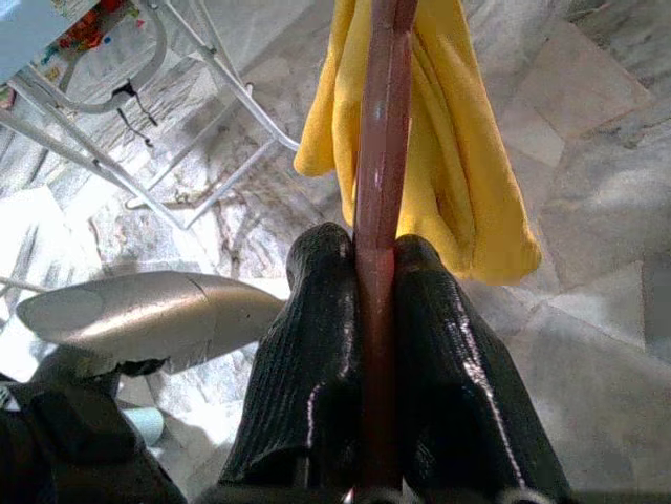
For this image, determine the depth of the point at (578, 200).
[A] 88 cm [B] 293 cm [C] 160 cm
A
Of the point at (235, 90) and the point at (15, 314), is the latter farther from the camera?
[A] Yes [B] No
B
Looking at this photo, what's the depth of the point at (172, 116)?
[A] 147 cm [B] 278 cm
A
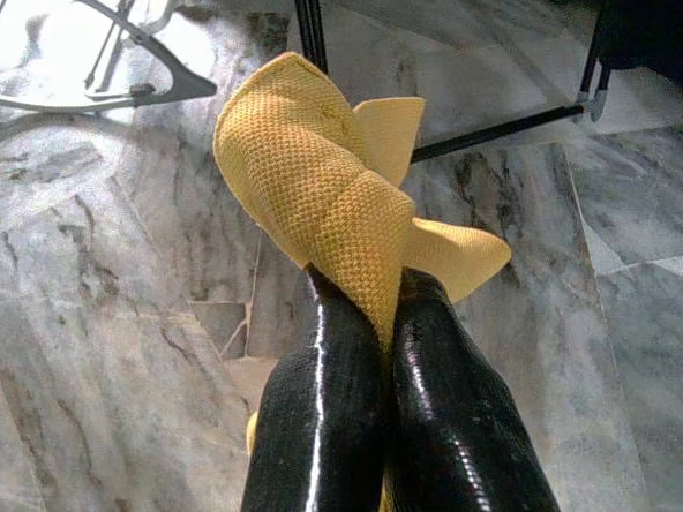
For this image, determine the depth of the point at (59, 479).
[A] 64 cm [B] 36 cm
A
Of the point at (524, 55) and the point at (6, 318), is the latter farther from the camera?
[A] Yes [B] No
B
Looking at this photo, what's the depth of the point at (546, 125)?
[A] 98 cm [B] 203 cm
A
